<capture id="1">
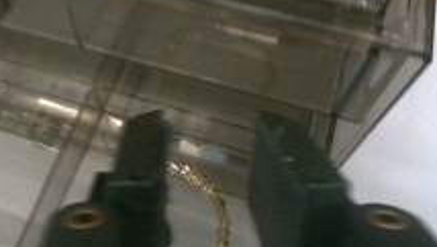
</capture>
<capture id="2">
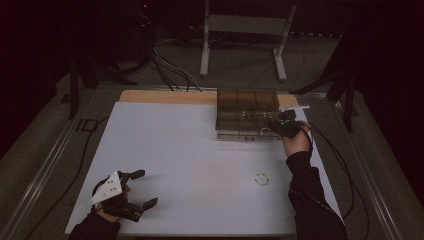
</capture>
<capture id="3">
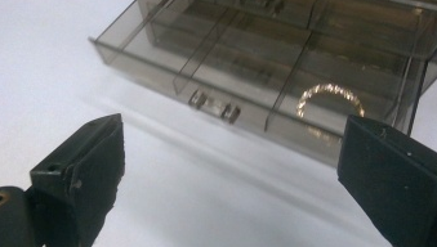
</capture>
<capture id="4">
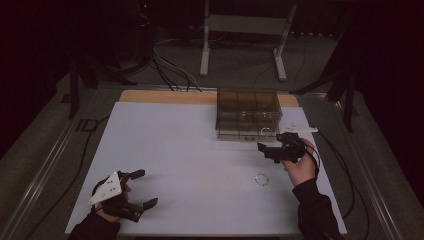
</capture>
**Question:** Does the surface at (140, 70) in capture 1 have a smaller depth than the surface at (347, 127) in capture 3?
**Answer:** no

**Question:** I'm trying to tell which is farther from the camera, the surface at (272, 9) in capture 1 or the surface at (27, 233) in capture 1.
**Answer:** surface at (27, 233) in capture 1

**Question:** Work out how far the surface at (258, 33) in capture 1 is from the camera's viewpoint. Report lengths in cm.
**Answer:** 10.0

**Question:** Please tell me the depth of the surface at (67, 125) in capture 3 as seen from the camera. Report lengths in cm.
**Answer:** 24.4

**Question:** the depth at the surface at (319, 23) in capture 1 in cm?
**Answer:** 9.3

